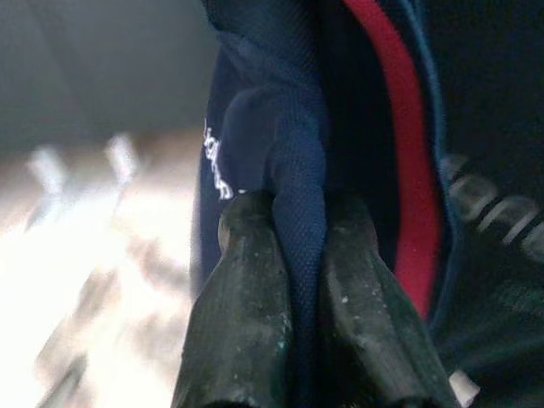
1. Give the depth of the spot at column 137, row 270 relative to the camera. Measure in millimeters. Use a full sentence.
In this image, the depth of the spot at column 137, row 270 is roughly 888 millimeters.
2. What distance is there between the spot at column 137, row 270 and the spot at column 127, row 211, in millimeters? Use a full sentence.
The vector from the spot at column 137, row 270 to the spot at column 127, row 211 has a length of 189 millimeters.
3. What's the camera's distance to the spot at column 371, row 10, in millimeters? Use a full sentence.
Looking through the camera, the spot at column 371, row 10 is about 73 millimeters away.
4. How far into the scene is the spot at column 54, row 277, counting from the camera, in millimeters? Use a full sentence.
In camera coordinates, the spot at column 54, row 277 has a depth of 892 millimeters.
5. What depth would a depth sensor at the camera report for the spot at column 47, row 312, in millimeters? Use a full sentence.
The camera is separated from the spot at column 47, row 312 by 839 millimeters.
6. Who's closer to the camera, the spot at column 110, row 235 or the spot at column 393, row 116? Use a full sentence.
The spot at column 110, row 235 and the spot at column 393, row 116 differ in depth, and the closer of them is the spot at column 393, row 116.
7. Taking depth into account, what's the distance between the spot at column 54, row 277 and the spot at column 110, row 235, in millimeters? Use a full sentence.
Between the spot at column 54, row 277 and the spot at column 110, row 235, the distance is 160 millimeters.
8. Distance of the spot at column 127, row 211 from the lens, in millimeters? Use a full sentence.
The camera's distance to the spot at column 127, row 211 comes out to 995 millimeters.
